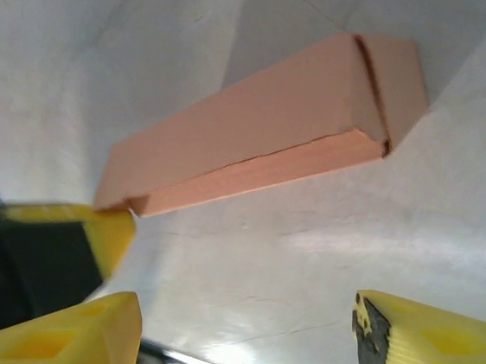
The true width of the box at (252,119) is 4 centimeters.
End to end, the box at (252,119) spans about 18 centimeters.
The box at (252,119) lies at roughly 13 centimeters from the camera.
